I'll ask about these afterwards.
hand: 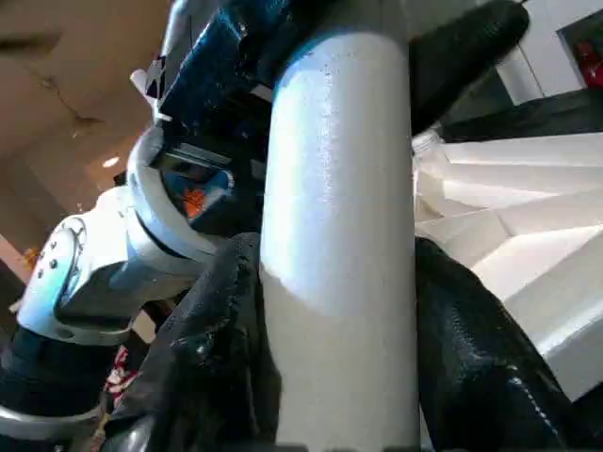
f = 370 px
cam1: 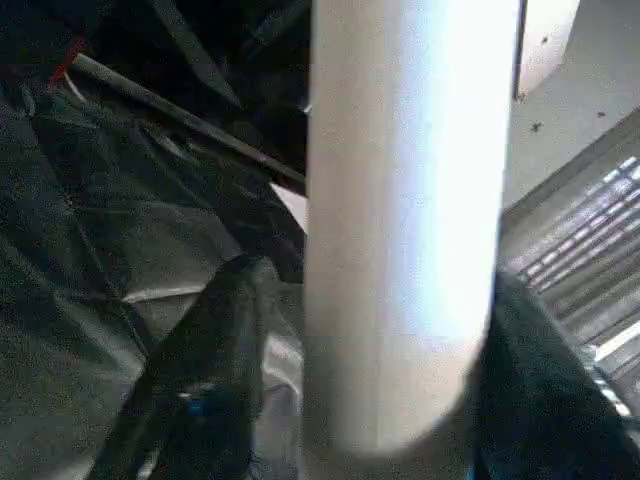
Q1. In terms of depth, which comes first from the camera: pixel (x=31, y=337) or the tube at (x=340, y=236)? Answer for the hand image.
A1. the tube at (x=340, y=236)

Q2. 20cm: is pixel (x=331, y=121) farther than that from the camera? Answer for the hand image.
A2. no

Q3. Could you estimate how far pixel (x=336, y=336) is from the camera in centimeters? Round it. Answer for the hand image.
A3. around 8cm

